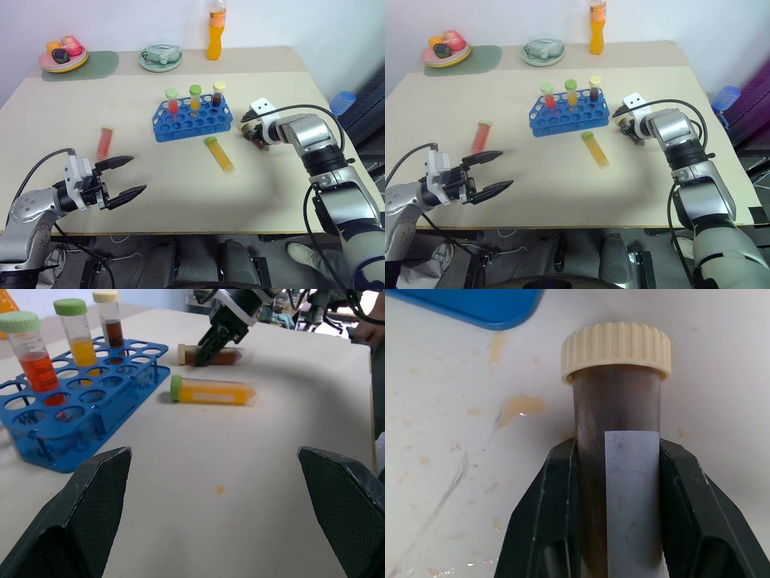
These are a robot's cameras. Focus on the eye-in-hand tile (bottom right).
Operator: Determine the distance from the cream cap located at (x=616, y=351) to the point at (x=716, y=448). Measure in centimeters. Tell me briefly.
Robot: About 5.6 centimetres, straight-line.
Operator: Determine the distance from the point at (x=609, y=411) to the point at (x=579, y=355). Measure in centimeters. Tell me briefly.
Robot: About 1.8 centimetres, straight-line.
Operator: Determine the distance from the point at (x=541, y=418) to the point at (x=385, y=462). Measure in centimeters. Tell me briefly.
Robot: About 6.0 centimetres, straight-line.
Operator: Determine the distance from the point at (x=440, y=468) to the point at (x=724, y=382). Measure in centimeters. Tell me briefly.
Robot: About 11.2 centimetres, straight-line.
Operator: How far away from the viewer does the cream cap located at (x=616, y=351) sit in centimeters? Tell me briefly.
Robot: The camera is 7.6 centimetres from the cream cap located at (x=616, y=351).
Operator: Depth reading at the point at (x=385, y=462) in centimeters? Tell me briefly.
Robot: It's about 10.7 centimetres away.
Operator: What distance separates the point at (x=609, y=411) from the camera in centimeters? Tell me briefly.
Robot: Approximately 7.7 centimetres.
